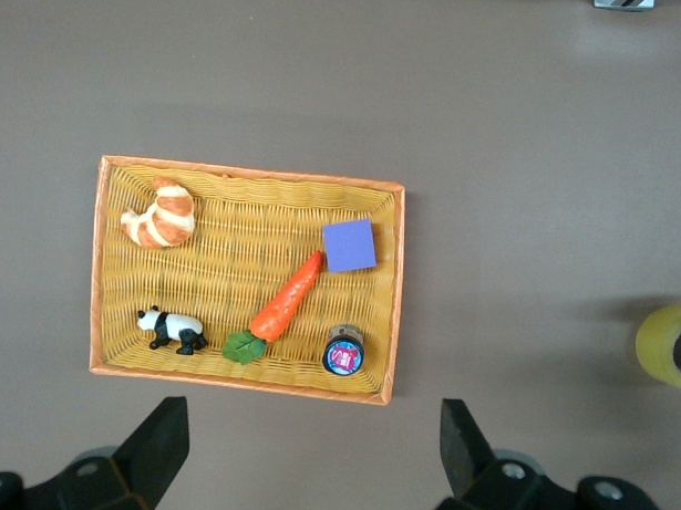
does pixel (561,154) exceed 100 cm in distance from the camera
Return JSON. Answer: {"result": false}
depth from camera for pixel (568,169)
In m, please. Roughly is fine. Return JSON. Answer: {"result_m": 0.60}
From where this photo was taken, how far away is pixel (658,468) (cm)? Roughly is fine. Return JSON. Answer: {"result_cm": 60}
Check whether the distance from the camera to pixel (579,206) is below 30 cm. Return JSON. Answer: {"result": false}
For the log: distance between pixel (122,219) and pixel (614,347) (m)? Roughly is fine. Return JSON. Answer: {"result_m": 0.70}
